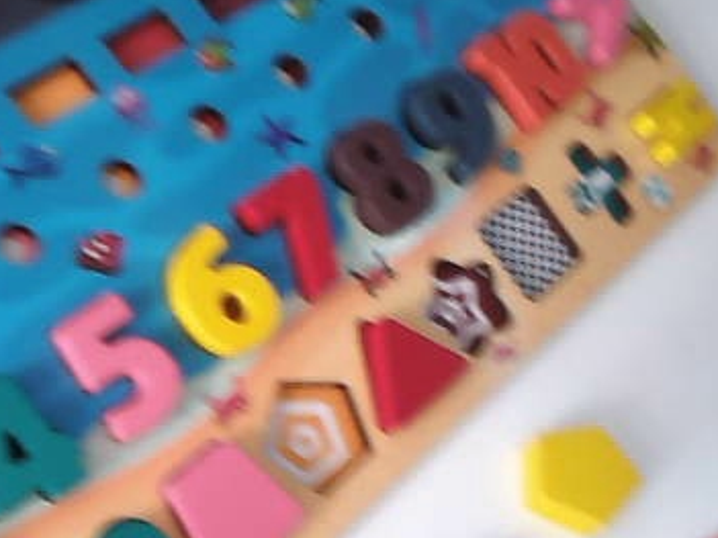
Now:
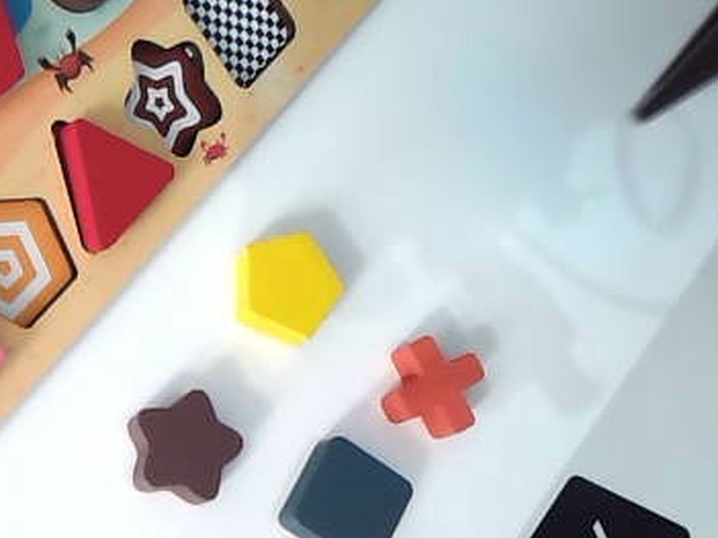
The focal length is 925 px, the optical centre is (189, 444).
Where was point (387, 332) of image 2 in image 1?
[689, 527]
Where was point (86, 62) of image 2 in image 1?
[391, 275]
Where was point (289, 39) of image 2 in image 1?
[576, 265]
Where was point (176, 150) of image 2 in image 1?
[468, 350]
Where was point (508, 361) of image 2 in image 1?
out of view
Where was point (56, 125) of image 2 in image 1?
[362, 324]
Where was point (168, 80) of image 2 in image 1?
[462, 294]
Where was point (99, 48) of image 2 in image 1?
[402, 265]
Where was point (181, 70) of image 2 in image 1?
[473, 286]
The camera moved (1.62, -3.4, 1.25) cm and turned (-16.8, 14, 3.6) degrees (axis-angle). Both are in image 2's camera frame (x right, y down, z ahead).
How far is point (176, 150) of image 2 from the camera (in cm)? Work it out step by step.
Same point in image 1: (468, 350)
Lens distortion: small
Without the rotation = (468, 350) rotated by (16.8, -14, -3.6) degrees = (229, 57)
Parallax in y = 57 - 150 = -93 px
Pixels from centre = 57 - 444 = -387 px
Depth = (focal length * move down - pixels from centre * move ahead) / parallax = (925 * (-3.4) - (-387) * 1.25) / (-93) = (-3145 - (-483.75)) / (-93) = -2661.25 / (-93) = 28.6 cm
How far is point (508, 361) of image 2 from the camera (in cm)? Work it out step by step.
Same point in image 1: out of view, so can't triangulate
Estimated depth ~ 32.7 cm
